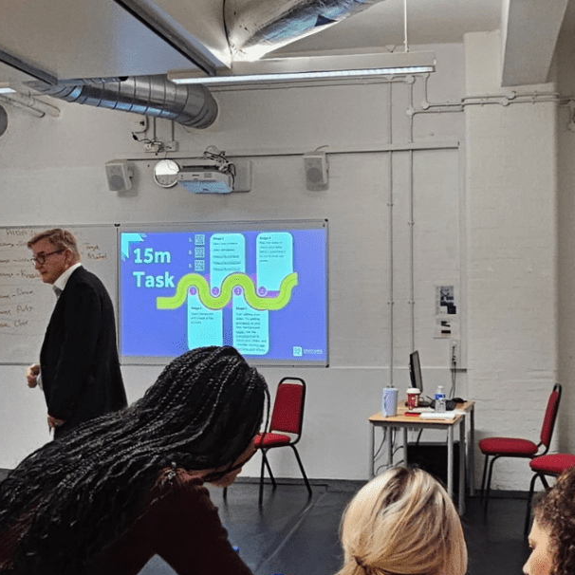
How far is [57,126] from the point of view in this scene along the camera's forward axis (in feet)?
25.3

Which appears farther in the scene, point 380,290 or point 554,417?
point 380,290

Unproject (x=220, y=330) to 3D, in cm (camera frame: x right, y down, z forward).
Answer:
(-57, 37, 730)

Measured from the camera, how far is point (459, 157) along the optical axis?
6.95 metres

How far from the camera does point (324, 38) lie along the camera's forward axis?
7.03m

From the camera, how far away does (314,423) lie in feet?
23.5

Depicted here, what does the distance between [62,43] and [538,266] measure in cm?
392

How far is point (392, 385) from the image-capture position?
7039 mm

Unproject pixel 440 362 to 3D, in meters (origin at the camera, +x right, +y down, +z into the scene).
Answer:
(1.26, 0.62, 6.98)

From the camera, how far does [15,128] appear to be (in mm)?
7812

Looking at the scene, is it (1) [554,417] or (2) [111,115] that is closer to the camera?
(1) [554,417]

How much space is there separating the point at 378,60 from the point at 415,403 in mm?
2517

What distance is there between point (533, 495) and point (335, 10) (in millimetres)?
3577

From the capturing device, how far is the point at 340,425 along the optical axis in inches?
280

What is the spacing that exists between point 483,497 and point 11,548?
5.58 metres

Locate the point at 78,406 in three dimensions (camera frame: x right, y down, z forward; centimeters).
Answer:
(-88, 50, 365)

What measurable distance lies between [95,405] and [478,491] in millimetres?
3885

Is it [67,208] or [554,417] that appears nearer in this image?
[554,417]

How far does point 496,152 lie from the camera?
21.8ft

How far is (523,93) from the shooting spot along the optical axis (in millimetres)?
6544

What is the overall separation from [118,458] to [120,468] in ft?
0.08
